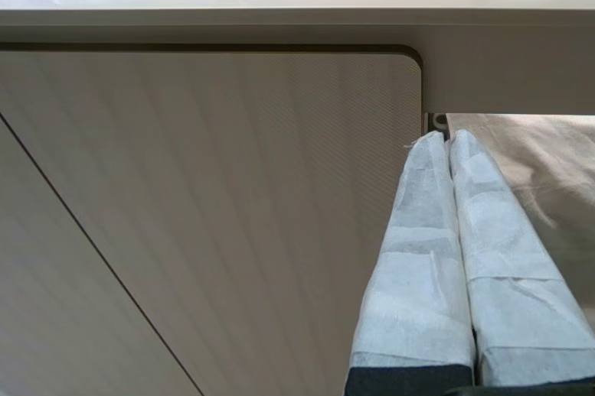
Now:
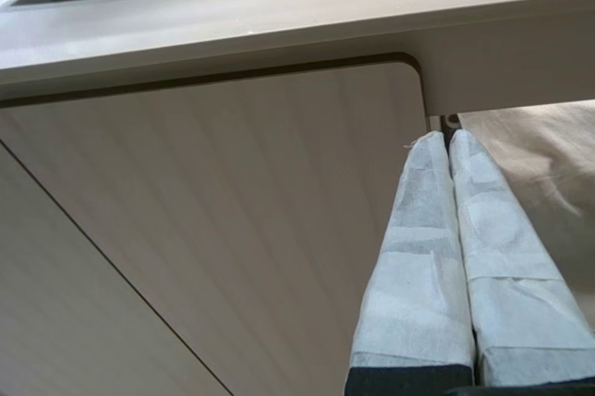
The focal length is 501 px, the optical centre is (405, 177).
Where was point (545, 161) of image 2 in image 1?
[527, 171]
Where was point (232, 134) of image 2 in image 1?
[223, 107]
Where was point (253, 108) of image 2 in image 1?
[247, 83]
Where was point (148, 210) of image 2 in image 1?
[125, 174]
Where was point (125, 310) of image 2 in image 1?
[87, 275]
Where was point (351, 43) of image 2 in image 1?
[356, 30]
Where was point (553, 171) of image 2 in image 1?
[533, 182]
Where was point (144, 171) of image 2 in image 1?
[126, 134]
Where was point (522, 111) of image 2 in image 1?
[510, 119]
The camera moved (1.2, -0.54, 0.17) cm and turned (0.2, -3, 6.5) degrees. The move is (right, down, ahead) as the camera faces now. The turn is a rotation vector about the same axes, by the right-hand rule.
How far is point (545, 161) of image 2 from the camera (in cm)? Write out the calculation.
Match in image 1: (527, 171)
Lens distortion: small
Without the rotation = (527, 171) rotated by (-0.2, 3, -6.5) degrees = (554, 157)
Parallax in x = 554 - 545 = 9 px, too small to triangulate
Depth ~ 69.5 cm
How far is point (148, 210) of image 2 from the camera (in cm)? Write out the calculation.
Match in image 1: (125, 174)
Lens distortion: small
Without the rotation = (125, 174) rotated by (-0.2, 3, -6.5) degrees = (160, 205)
Parallax in x = 160 - 148 = 12 px
Pixels from centre = 160 - 405 = -245 px
Depth = (focal length * move right - pixels from centre * move ahead) / parallax = (501 * 1.2 - (-245) * 0.17) / 12 = (601.2 - (-41.65)) / 12 = 642.85 / 12 = 53.6 cm
